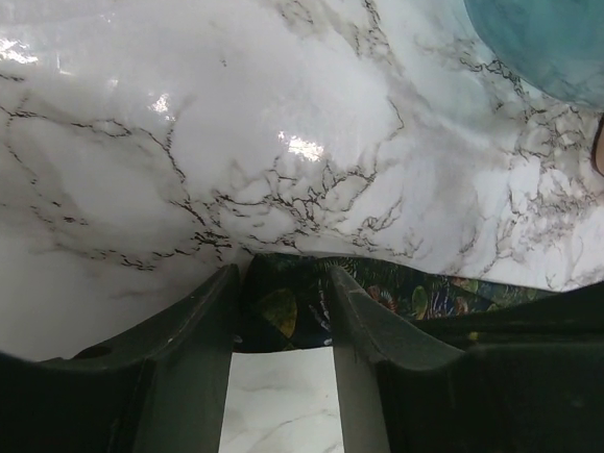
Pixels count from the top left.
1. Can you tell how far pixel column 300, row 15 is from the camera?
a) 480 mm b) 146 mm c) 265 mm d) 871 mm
b)
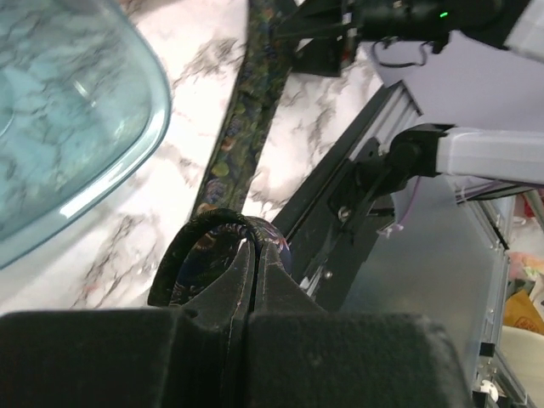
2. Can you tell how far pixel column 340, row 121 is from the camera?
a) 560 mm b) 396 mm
a)
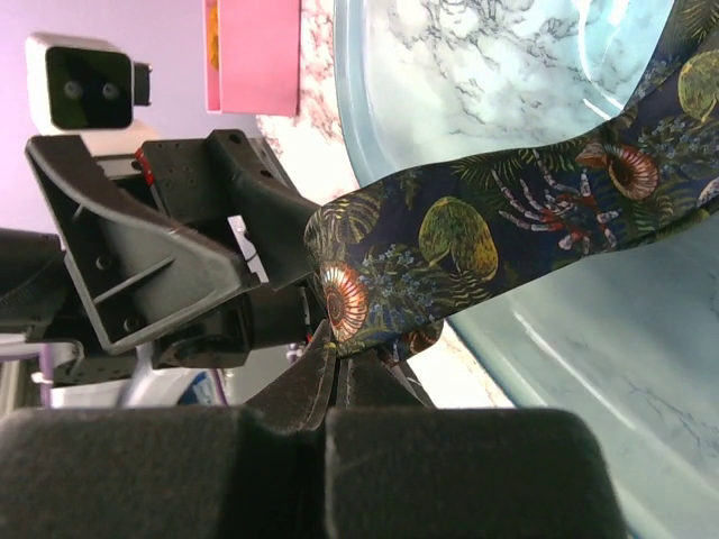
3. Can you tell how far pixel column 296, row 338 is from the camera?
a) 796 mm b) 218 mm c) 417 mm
c)
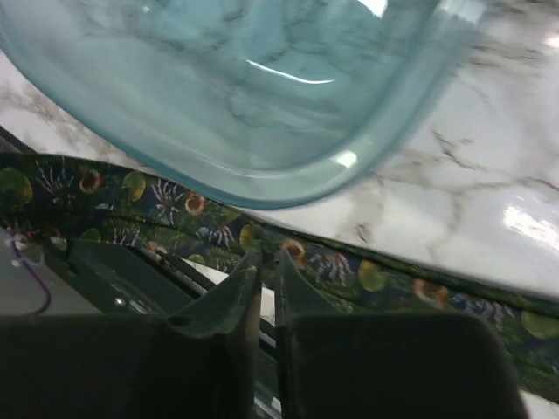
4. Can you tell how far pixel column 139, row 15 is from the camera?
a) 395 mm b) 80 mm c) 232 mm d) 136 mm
c)
